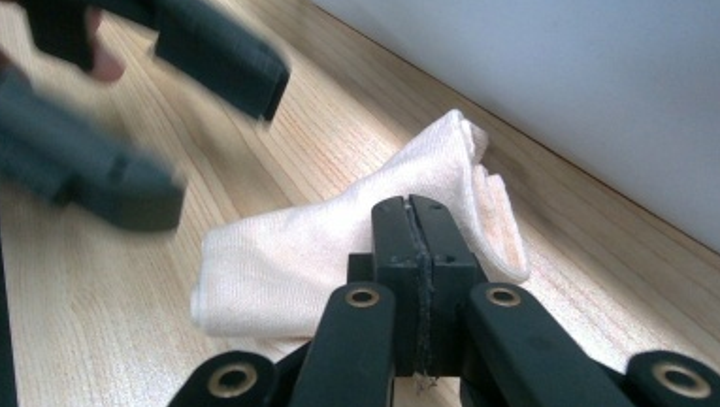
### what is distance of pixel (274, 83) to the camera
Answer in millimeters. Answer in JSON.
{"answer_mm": 116}

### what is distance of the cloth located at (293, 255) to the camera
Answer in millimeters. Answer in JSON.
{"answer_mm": 104}

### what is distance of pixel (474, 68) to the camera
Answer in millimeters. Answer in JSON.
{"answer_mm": 145}

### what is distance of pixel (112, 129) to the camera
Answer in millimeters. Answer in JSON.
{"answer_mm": 203}

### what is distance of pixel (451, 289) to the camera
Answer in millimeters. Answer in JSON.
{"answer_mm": 72}

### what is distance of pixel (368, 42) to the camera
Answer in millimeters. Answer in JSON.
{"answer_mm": 198}

